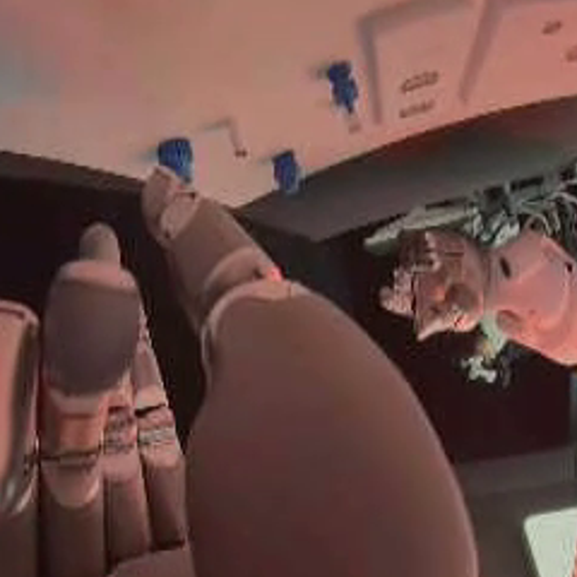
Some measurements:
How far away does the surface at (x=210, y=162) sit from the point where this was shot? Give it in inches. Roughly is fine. ~9in
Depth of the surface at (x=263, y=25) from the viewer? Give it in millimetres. ~123mm
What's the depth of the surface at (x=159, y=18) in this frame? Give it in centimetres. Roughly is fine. ~10cm
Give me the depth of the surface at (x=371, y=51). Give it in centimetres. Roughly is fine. ~16cm
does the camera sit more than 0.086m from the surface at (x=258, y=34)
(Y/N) Y
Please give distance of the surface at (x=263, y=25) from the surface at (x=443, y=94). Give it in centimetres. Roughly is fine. ~15cm
